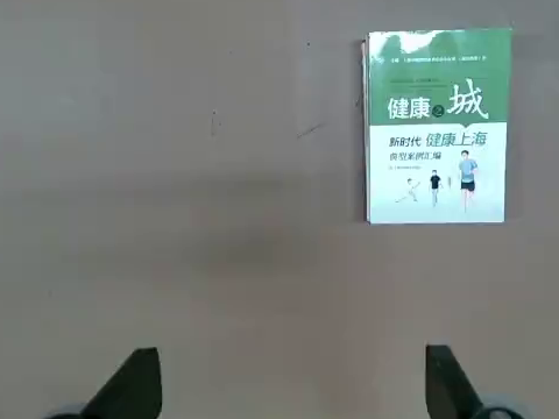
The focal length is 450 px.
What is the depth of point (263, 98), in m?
0.605
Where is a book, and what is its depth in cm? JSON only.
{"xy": [434, 89], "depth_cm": 55.6}
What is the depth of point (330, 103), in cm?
60.3
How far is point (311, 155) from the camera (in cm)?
61.6
